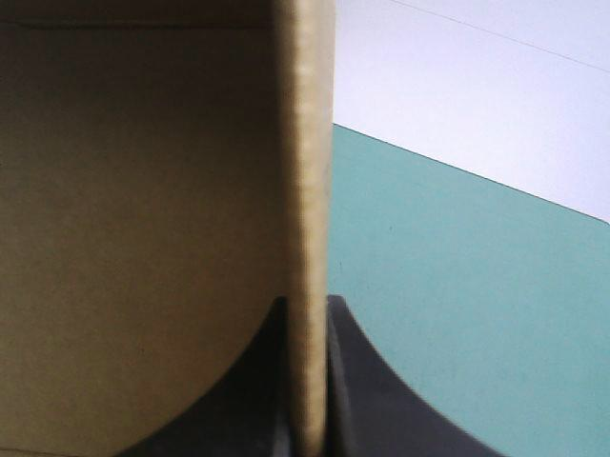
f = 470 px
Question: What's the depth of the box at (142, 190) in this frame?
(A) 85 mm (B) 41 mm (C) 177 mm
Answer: C

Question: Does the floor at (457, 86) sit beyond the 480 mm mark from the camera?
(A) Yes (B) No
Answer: A

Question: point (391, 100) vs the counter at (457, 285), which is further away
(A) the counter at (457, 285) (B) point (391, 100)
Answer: B

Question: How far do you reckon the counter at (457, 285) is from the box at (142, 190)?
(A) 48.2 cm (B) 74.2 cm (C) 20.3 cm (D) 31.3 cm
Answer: A

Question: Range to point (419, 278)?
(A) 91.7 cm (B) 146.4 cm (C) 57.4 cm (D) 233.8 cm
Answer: C

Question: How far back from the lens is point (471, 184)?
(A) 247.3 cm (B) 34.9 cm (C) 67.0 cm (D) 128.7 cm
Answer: C

